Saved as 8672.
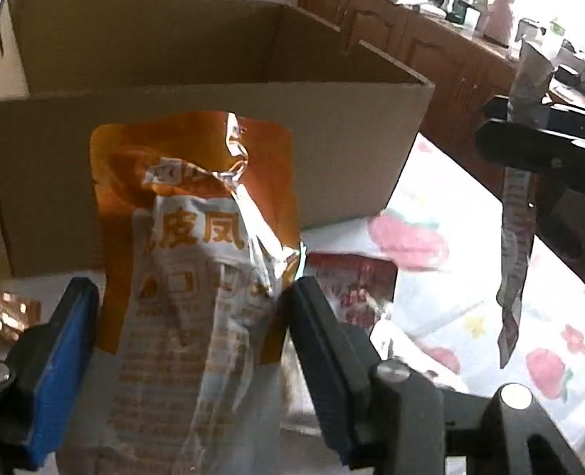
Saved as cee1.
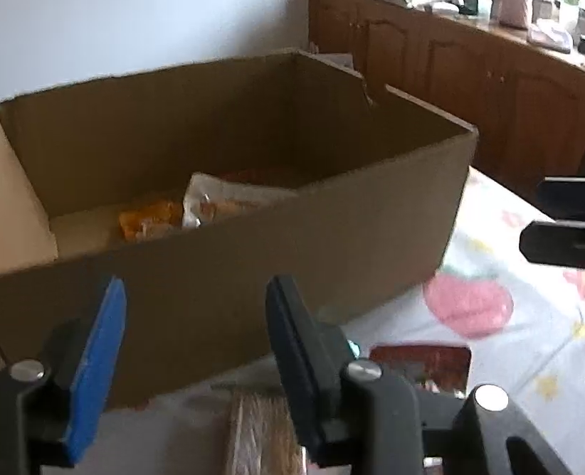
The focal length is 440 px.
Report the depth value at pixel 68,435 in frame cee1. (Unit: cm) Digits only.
6.3
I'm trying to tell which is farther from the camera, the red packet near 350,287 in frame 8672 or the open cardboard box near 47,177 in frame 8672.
red packet
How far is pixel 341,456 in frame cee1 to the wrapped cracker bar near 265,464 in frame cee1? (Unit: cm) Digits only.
14.5
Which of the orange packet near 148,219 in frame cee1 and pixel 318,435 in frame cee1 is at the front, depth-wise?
pixel 318,435 in frame cee1
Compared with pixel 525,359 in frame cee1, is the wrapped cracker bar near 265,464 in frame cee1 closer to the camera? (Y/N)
Y
